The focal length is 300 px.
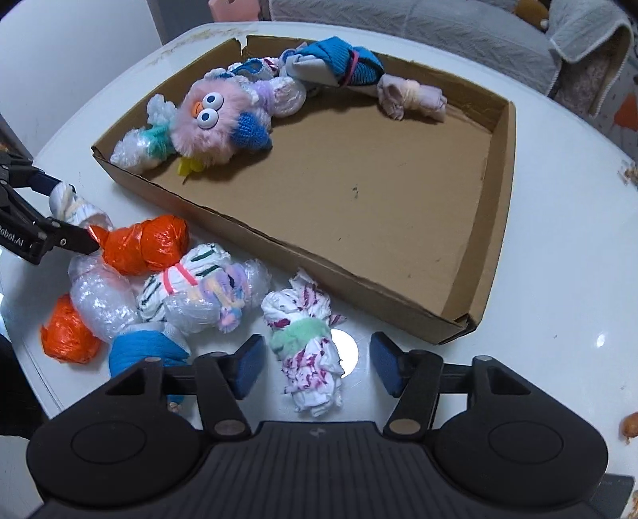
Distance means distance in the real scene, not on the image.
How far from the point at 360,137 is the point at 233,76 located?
0.371 ft

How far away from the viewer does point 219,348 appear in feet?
0.516

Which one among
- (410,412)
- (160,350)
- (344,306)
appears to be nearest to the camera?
(410,412)

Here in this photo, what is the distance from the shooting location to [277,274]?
0.557 ft

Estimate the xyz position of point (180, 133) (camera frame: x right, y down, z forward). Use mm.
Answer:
(-104, -105, 176)

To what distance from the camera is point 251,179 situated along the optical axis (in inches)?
7.77

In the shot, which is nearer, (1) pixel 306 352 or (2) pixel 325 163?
(1) pixel 306 352

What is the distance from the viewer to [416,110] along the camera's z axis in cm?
21.5

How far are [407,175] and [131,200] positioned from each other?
22.1cm

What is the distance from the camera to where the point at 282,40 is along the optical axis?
0.226m

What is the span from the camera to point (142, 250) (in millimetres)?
154

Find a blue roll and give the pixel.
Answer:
[140,353]

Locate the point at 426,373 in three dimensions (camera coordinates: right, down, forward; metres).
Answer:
(0.031, 0.029, 0.081)

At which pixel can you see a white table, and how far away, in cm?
(558,248), 18.0 cm

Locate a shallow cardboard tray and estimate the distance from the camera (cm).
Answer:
(495,224), 13.2 cm

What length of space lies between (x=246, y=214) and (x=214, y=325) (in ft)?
0.259

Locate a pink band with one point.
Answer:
(188, 275)

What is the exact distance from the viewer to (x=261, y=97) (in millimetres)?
187

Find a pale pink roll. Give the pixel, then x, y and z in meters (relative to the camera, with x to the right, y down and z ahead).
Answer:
(411, 98), at (0.072, -0.148, 0.202)

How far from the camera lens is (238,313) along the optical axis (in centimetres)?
14.6

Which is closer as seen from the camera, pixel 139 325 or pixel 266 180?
pixel 139 325

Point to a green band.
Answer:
(302, 332)

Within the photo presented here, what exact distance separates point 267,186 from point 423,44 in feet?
1.140
